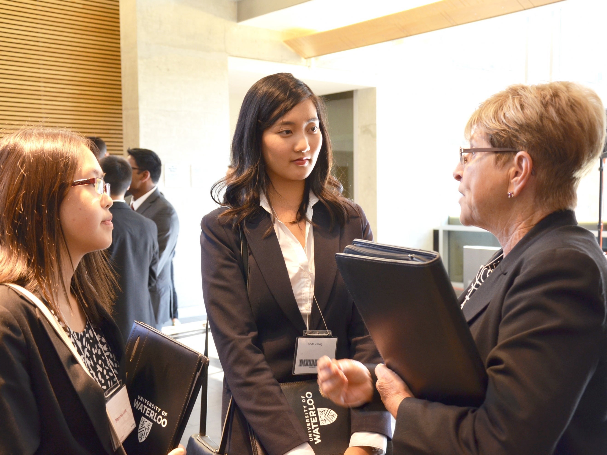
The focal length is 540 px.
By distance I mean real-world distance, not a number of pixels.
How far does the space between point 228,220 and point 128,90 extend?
5.54 m

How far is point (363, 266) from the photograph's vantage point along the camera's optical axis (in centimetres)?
110

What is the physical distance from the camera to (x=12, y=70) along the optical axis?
621 centimetres

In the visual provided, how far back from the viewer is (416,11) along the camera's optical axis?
21.2ft

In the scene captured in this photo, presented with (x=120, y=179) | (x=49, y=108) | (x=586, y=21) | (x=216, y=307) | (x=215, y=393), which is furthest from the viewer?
(x=586, y=21)

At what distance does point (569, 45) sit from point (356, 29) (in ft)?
11.5

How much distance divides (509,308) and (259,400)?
2.47 ft

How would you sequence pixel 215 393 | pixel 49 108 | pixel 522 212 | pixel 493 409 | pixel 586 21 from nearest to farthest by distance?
pixel 493 409 → pixel 522 212 → pixel 215 393 → pixel 49 108 → pixel 586 21

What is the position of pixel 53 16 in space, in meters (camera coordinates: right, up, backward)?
(-3.01, 2.54, -6.45)

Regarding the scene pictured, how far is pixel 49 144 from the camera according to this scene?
4.30 ft

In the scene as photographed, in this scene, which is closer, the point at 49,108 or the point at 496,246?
the point at 49,108

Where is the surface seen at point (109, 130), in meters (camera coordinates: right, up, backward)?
(-2.49, 1.25, -6.90)

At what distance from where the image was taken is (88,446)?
120cm

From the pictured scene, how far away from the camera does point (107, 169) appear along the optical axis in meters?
3.62

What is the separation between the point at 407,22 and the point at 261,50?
2.09 m

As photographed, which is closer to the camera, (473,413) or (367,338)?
(473,413)

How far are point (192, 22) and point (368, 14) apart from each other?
7.68 feet

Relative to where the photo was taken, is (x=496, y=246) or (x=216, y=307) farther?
(x=496, y=246)

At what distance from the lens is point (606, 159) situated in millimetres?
8142

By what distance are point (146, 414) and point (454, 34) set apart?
22.1 feet

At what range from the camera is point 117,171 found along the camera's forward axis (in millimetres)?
3641

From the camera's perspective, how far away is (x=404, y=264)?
1.00 metres

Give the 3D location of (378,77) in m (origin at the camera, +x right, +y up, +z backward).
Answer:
(1.27, 2.55, -9.18)
